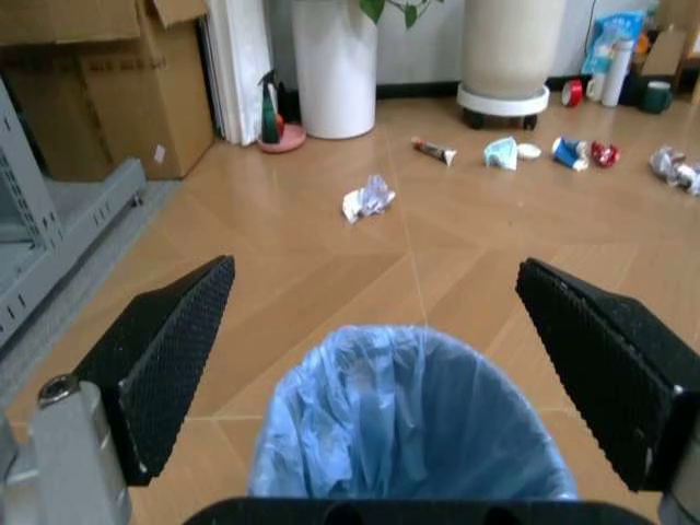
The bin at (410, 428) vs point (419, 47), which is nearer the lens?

The bin at (410, 428).

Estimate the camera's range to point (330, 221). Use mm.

1008 mm.

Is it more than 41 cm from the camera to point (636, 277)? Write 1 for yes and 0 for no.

1

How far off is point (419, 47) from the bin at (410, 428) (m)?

1.724 m.

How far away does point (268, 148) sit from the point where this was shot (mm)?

1359 mm.

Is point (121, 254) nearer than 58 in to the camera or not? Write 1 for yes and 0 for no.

1

